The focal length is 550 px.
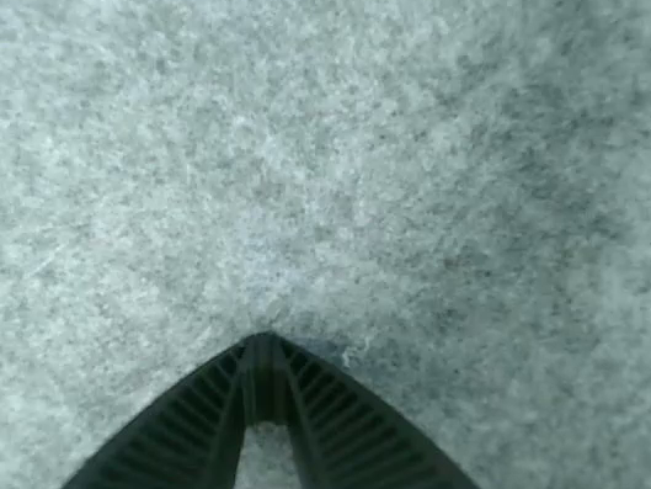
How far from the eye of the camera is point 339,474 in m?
0.09

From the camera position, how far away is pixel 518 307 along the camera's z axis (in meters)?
0.14

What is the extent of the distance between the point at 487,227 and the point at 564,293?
1.04 inches

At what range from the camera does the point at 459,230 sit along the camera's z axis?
0.14 meters

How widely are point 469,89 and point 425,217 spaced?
3.2 cm

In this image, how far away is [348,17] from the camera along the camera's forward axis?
0.13 meters

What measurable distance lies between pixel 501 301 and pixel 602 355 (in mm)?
31

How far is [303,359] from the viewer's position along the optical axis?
0.12 metres

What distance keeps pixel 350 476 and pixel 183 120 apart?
0.09 m

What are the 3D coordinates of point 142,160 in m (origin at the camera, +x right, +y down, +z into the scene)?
(-0.043, -0.020, 0.130)

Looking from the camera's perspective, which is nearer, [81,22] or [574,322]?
[81,22]

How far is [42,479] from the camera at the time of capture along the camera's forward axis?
0.14 meters

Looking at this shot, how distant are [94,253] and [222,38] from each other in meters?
0.06

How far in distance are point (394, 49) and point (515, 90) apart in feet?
0.10

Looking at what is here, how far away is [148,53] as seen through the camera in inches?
4.96

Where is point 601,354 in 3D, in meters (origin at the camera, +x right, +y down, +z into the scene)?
(0.071, 0.028, 0.146)

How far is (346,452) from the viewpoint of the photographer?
0.09 meters

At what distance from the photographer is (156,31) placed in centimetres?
12.5

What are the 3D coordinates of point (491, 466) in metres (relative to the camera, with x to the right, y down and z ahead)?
(0.044, 0.059, 0.149)

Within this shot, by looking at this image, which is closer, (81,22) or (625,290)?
(81,22)
